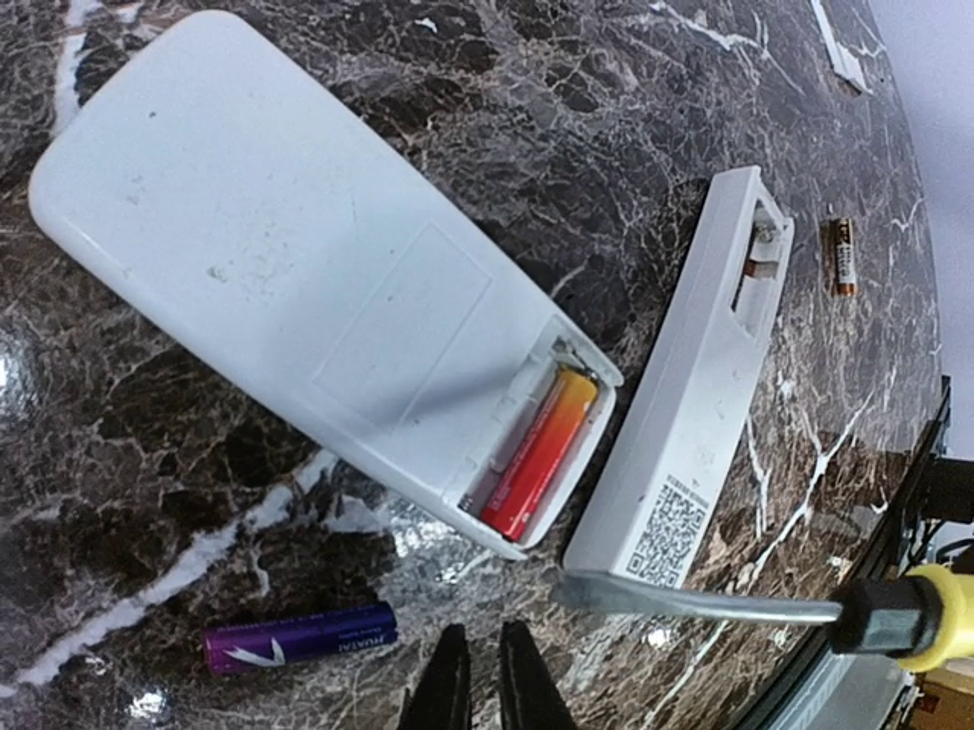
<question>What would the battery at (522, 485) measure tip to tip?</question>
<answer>Judging from the image, the battery at (522, 485) is about 4 cm long.</answer>
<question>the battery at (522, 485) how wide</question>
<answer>The battery at (522, 485) has a width of 1 cm.</answer>
